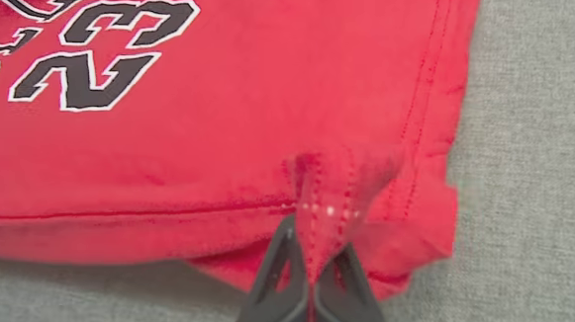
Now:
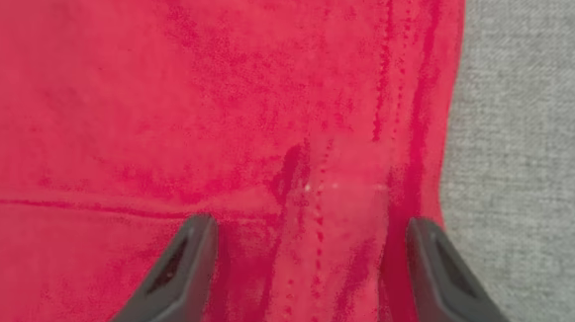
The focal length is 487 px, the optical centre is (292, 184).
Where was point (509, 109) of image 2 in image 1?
out of view
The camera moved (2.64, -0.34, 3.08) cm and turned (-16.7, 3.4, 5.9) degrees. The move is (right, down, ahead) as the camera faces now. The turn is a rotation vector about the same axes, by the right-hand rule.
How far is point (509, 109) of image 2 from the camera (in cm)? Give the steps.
Match in image 1: out of view, so can't triangulate
Depth ≈ 11.3 cm
